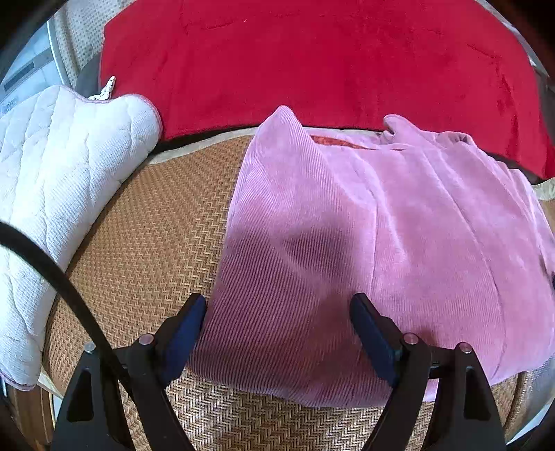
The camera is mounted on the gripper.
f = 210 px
[request] camera to the red blanket near [313, 62] distance pls
Use centimetres. No need to be exact. Answer in a sentence.
[reply] That's 29 cm.
[request] camera to the point at [392, 333] distance pls
Use centimetres. No need to be exact. Answer in a sentence.
[reply] That's 8 cm.
[request] camera to the point at [297, 103] distance pls
Use centimetres. No need to be exact. Answer in a sentence.
[reply] That's 34 cm.
[request] camera to the point at [397, 343] distance pls
Use centimetres. No need to be exact. Answer in a sentence.
[reply] That's 7 cm.
[request] camera to the point at [269, 59] distance pls
Use centimetres. No need to be exact. Answer in a sentence.
[reply] That's 29 cm.
[request] camera to the point at [136, 151] distance pls
Use centimetres. No need to be exact. Answer in a sentence.
[reply] That's 31 cm.
[request] Need the closer of the point at [361, 66] and the point at [165, 94] to the camera. Answer in a sentence.
[reply] The nearer one is the point at [361, 66].
